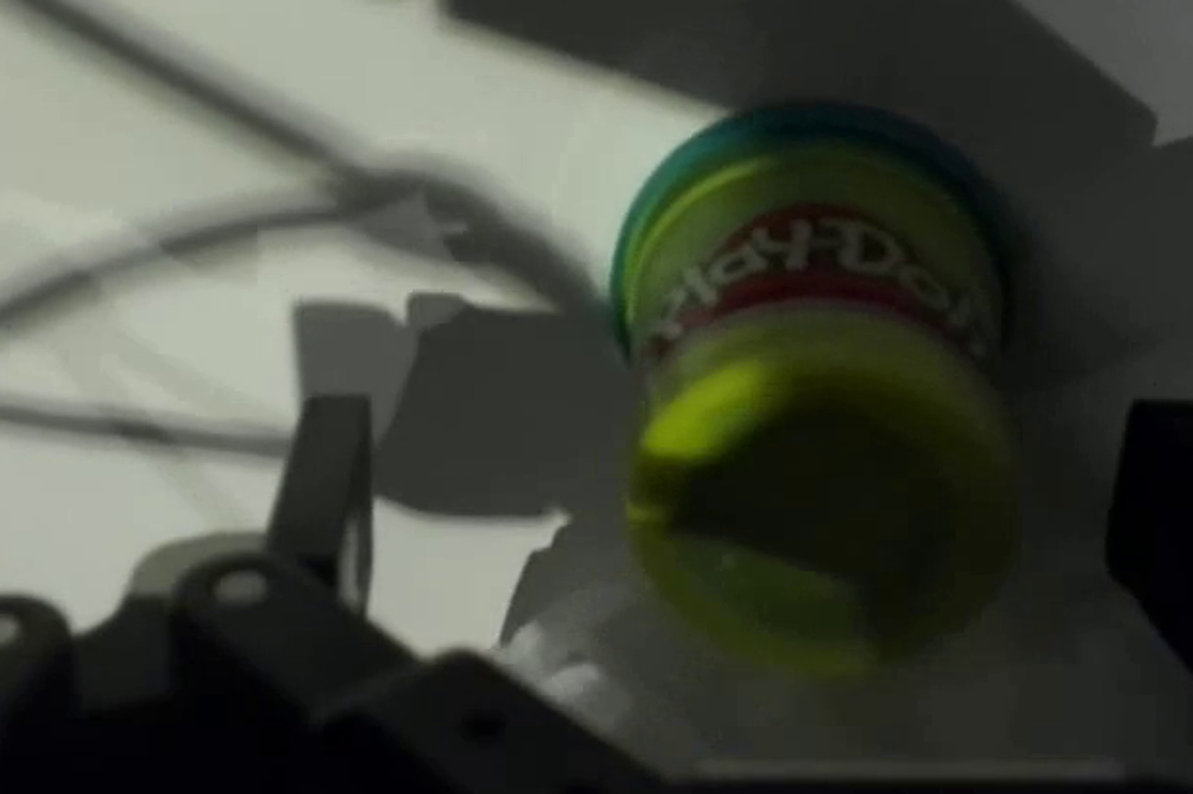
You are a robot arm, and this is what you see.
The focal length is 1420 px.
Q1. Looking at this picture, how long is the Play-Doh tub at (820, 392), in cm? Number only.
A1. 6.9

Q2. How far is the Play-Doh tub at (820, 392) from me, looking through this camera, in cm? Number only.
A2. 13.5

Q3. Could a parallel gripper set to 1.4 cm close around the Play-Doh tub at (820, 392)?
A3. no

